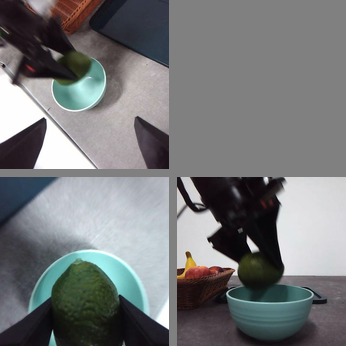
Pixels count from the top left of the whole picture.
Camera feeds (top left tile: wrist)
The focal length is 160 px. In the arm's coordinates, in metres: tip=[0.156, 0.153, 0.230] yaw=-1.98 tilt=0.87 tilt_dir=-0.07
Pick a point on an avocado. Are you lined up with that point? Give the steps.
Avocado: at (74, 67)
Going straight down, the gripper lands at: (131, 143)
Offset right in the image ≈ -0.060 m
Offset up in the image ≈ 0.105 m
Image right, in the arm's axes = (cos(yaw), sin(yaw)) = (cos(-1.98), sin(-1.98)) = (-0.398, -0.917)
Image up, in the arm's axes = (-sin(yaw), cos(yaw)) = (0.917, -0.398)
Move = offset right × image right + offset up × image up = -0.060 × (-0.398, -0.917) + 0.105 × (0.917, -0.398) = (0.120, 0.013) m
New position = tip + move = (0.156, 0.153) + (0.120, 0.013) = (0.276, 0.166) m
Length of the move = √(0.120² + 0.013²) = 0.121 m
Lined up (within 0.02 m)? 0.121 ≥ 0.02, so no
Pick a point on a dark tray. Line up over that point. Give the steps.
Dark tray: at (151, 31)
Going straight down, the gripper lands at: (131, 143)
Offset right in the image ≈ 0.071 m
Offset up in the image ≈ 0.238 m
Image right, in the arm's axes = (cos(yaw), sin(yaw)) = (cos(-1.98), sin(-1.98)) = (-0.398, -0.917)
Image up, in the arm's axes = (-sin(yaw), cos(yaw)) = (0.917, -0.398)
Move = offset right × image right + offset up × image up = 0.071 × (-0.398, -0.917) + 0.238 × (0.917, -0.398) = (0.190, -0.160) m
New position = tip + move = (0.156, 0.153) + (0.190, -0.160) = (0.346, -0.007) m
Length of the move = √(0.190² + (-0.160)²) = 0.248 m
Lined up before the move (within 0.02 m)? 0.248 ≥ 0.02, so no
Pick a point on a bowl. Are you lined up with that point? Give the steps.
Bowl: at (84, 95)
Going straight down, the gripper lands at: (131, 143)
Offset right in the image ≈ -0.092 m
Offset up in the image ≈ 0.104 m
Image right, in the arm's axes = (cos(yaw), sin(yaw)) = (cos(-1.98), sin(-1.98)) = (-0.398, -0.917)
Image up, in the arm's axes = (-sin(yaw), cos(yaw)) = (0.917, -0.398)
Move = offset right × image right + offset up × image up = -0.092 × (-0.398, -0.917) + 0.104 × (0.917, -0.398) = (0.132, 0.043) m
New position = tip + move = (0.156, 0.153) + (0.132, 0.043) = (0.288, 0.196) m
Length of the move = √(0.132² + 0.043²) = 0.139 m
Lined up (within 0.02 m)? 0.139 ≥ 0.02, so no
